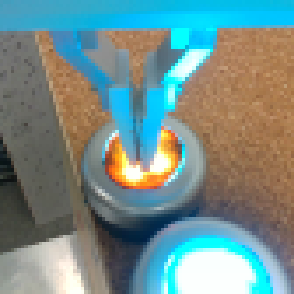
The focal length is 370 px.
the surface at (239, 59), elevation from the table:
0 millimetres
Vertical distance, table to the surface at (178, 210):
29 millimetres
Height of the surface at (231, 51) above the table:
0 millimetres
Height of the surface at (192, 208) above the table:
22 millimetres
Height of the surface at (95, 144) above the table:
39 millimetres
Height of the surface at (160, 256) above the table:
42 millimetres
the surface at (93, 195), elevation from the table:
25 millimetres
